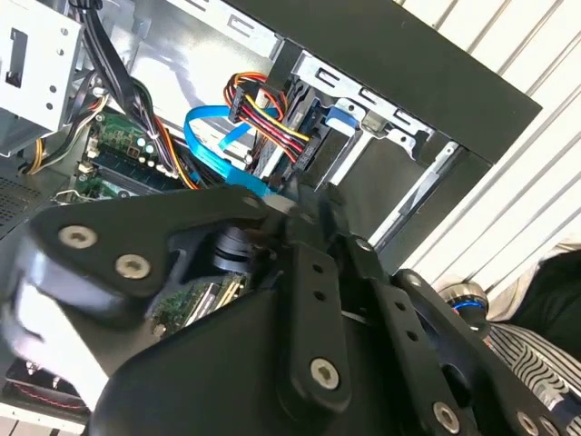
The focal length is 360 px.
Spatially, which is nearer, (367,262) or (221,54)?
(367,262)

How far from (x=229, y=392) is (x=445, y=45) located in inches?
6.74

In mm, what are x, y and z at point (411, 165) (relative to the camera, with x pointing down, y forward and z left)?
(-31, 227, -77)

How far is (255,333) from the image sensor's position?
0.251 feet

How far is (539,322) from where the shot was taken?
2.403 feet

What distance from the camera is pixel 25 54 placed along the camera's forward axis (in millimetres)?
175

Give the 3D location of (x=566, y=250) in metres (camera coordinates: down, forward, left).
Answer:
(0.069, 0.707, -0.552)

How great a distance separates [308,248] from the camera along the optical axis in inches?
4.01

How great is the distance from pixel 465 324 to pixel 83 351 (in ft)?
0.333

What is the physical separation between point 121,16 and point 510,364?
0.910m

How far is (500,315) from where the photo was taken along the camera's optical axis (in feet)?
2.562

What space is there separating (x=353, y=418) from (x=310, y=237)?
5.8 cm

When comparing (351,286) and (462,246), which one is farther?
(462,246)

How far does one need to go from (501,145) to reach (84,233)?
7.80 inches

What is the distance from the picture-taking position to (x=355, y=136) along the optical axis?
21.3 cm

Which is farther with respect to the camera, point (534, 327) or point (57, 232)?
point (534, 327)

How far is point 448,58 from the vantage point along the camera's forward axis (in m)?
0.167

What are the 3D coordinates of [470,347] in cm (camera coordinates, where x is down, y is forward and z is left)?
(3.7, 9.9, -5.1)

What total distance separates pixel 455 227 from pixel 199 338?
16.61 inches

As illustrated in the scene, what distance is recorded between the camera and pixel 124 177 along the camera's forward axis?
0.348 meters

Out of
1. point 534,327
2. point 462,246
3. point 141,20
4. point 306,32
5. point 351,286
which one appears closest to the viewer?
point 351,286

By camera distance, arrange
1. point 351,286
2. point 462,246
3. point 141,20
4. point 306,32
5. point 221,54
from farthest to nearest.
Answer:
point 462,246 → point 221,54 → point 141,20 → point 306,32 → point 351,286

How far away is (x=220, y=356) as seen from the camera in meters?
0.068
